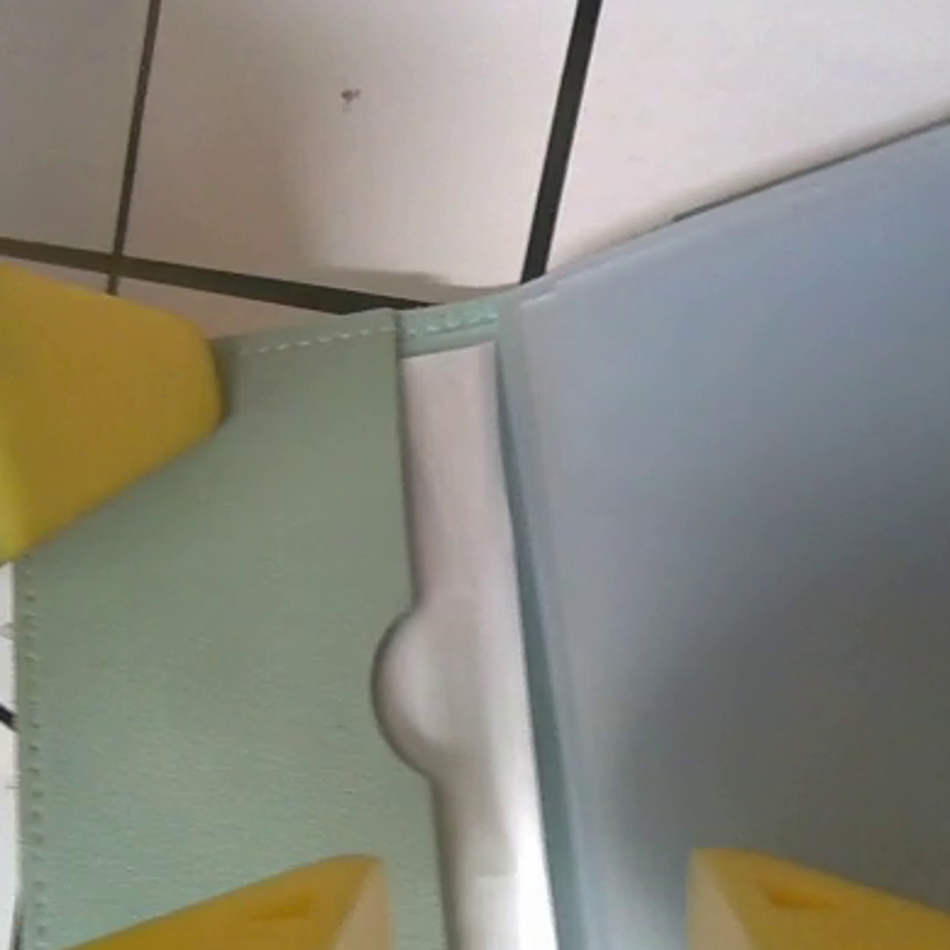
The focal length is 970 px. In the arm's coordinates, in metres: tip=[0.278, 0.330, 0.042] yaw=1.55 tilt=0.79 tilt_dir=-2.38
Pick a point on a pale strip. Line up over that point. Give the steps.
Pale strip: at (472, 753)
Spot straight below the gripper: (647, 852)
Gap right in the image ≈ -0.025 m
Gap up in the image ≈ 0.009 m
Image right, in the arm's axes = (cos(yaw), sin(yaw)) = (cos(1.55), sin(1.55)) = (0.021, 1.000)
Image up, in the arm's axes = (-sin(yaw), cos(yaw)) = (-1.000, 0.021)
Move = gap right × image right + gap up × image up = -0.025 × (0.021, 1.000) + 0.009 × (-1.000, 0.021) = (-0.010, -0.025) m
New position = tip + move = (0.278, 0.330) + (-0.010, -0.025) = (0.268, 0.305) m
Distance to move = √((-0.010)² + (-0.025)²) = 0.027 m
Lined up before the move (within 0.02 m)? 0.027 ≥ 0.02, so no
